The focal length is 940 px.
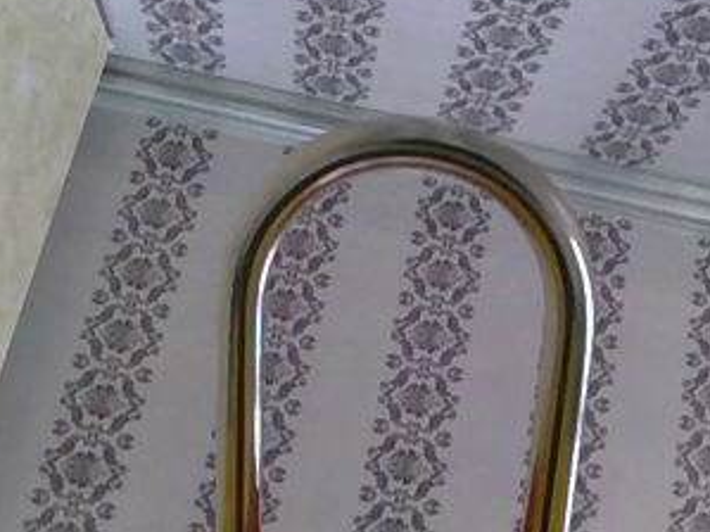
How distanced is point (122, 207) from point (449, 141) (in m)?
0.818

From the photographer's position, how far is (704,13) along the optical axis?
671 mm

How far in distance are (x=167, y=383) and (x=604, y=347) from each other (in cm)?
39.2

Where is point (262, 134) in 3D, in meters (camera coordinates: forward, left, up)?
(0.892, 0.087, 0.124)

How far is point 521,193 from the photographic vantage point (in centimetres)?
7.6

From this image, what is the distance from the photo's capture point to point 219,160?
88.4 centimetres

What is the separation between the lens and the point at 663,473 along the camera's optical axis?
811 mm

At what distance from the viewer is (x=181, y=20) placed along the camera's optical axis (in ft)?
2.648

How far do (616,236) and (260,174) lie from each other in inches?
13.40

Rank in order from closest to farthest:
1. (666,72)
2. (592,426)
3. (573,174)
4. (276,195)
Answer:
1. (276,195)
2. (666,72)
3. (592,426)
4. (573,174)

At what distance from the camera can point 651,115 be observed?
0.795 meters

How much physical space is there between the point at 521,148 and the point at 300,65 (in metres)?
0.218

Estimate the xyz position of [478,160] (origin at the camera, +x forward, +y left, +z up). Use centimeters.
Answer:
(7.5, -1.0, 0.8)

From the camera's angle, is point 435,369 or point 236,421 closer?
point 236,421

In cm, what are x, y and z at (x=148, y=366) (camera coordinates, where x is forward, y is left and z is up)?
(81.2, 17.9, -8.8)

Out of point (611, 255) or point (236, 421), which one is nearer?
point (236, 421)

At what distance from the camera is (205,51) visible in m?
0.843

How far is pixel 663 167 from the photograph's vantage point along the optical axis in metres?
0.864

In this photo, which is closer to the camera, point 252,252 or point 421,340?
point 252,252

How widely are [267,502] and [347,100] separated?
0.368 m

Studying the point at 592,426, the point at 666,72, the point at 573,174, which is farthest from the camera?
the point at 573,174

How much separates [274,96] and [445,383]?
12.16 inches

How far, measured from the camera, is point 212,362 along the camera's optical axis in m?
0.817
